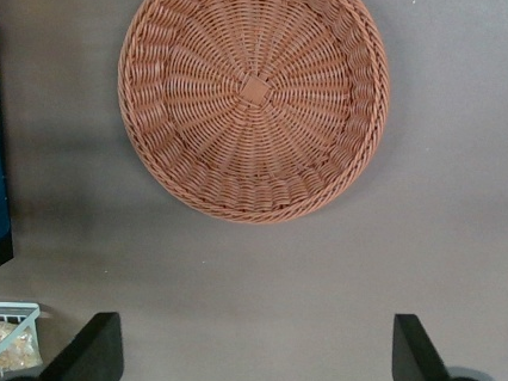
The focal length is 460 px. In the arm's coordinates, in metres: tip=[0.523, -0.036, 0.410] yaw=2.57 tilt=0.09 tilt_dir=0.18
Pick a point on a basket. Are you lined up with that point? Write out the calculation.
Basket: at (253, 87)
Going straight down, the gripper lands at: (304, 141)
Offset right in the picture ≈ -0.058 m
Offset up in the picture ≈ 0.064 m
Picture right, in the arm's axes = (cos(yaw), sin(yaw)) = (cos(2.57), sin(2.57)) = (-0.841, 0.541)
Picture up, in the arm's axes = (-sin(yaw), cos(yaw)) = (-0.541, -0.841)
Move = offset right × picture right + offset up × picture up = -0.058 × (-0.841, 0.541) + 0.064 × (-0.541, -0.841) = (0.014, -0.085) m
Target = tip + move = (0.523, -0.036) + (0.014, -0.085) = (0.537, -0.121) m
Length of the move = √(0.014² + (-0.085)²) = 0.086 m
Lined up (within 0.02 m)? 0.086 ≥ 0.02, so no
